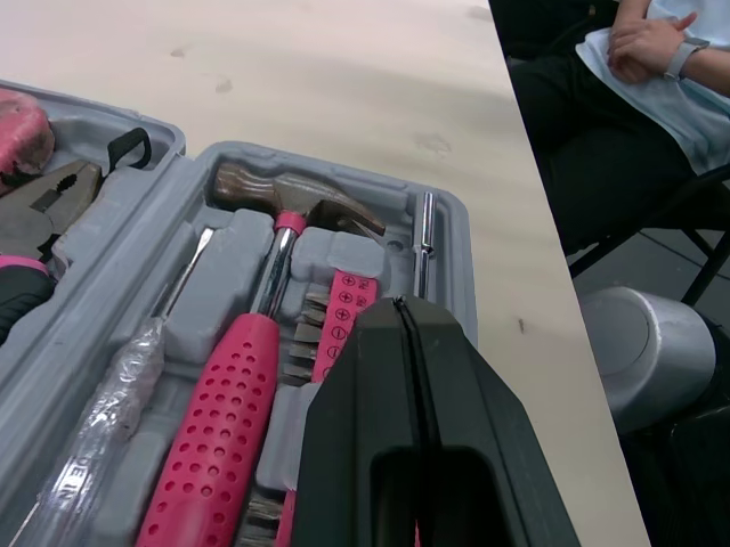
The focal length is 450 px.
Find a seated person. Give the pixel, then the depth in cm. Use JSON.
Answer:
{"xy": [662, 68], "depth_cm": 76.1}

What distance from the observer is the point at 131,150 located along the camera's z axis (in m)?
0.18

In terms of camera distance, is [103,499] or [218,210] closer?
[103,499]

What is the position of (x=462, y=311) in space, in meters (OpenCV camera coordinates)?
(0.034, 0.013, 0.153)

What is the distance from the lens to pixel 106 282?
0.13 metres

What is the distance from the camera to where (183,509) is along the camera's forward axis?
0.322 feet

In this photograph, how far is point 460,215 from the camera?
0.632 ft

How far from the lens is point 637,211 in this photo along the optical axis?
0.83 m

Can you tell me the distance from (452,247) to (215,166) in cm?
10.3

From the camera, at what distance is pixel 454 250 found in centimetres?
17.7

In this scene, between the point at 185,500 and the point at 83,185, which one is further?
the point at 83,185

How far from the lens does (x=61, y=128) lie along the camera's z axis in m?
0.19

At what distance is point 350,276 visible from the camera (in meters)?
0.15

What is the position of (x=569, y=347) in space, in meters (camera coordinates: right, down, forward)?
(0.080, 0.028, 0.171)

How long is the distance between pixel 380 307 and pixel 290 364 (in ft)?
0.17

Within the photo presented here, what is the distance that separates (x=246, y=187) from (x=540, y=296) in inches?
5.07

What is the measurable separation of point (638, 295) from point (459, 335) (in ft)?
0.87

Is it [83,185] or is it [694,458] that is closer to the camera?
[83,185]
